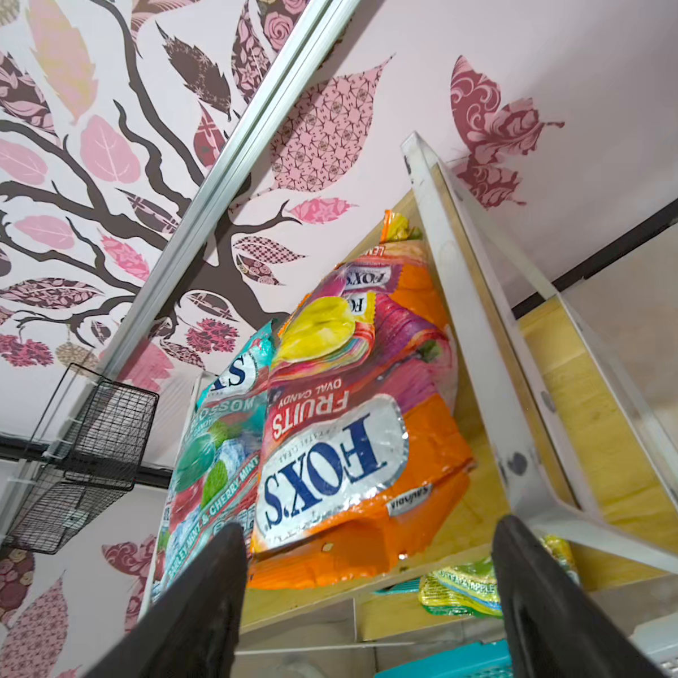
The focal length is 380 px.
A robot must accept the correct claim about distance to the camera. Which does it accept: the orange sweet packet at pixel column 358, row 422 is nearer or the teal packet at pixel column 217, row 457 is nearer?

the orange sweet packet is nearer

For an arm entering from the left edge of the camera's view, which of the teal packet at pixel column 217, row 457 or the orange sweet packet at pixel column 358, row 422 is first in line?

the teal packet

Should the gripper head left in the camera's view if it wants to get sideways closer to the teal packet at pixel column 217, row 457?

yes

